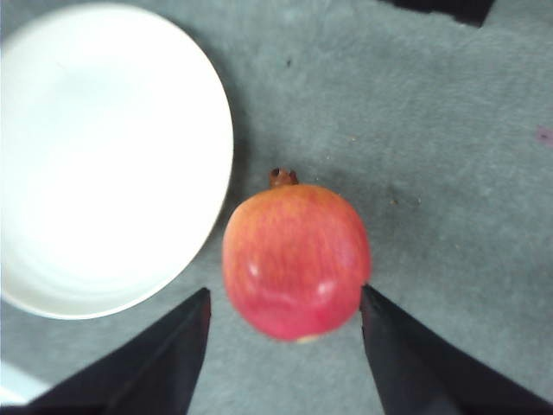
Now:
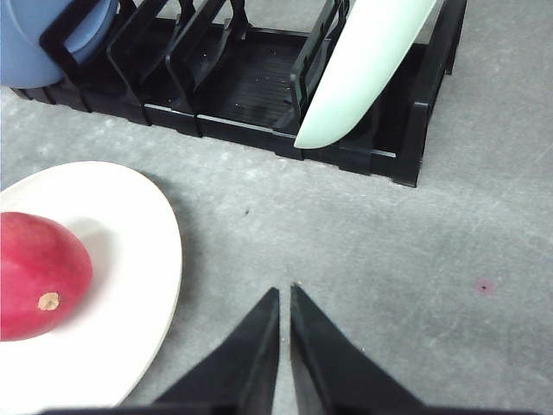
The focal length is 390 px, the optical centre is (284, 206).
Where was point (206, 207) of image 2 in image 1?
[241, 58]
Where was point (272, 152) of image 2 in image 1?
out of view
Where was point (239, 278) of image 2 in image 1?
[289, 137]
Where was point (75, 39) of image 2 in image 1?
out of view
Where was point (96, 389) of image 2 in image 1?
[163, 246]
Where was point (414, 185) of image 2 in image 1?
[479, 24]
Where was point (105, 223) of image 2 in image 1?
[130, 81]
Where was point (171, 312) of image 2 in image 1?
[228, 174]
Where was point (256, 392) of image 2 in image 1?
on the gripper
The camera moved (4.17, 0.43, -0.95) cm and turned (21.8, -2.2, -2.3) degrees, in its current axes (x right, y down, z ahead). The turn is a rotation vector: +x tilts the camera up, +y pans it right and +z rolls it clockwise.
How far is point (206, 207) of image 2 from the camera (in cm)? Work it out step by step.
Match in image 1: (241, 58)
Lens distortion: small
Without the rotation = (241, 58) rotated by (-21.8, 2.2, 2.3) degrees = (261, 212)
Parallax in x = 261 - 206 = 55 px
Pixels from centre = 261 - 284 = -23 px
Depth = (focal length * move right - pixels from centre * move ahead) / parallax = (390 * 4.17 - (-23) * (-0.95)) / 55 = (1626.3 - 21.85) / 55 = 1604.45 / 55 = 29.2 cm
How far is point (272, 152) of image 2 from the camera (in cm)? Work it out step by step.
Match in image 1: out of view, so can't triangulate
Estimated depth ~ 30.1 cm
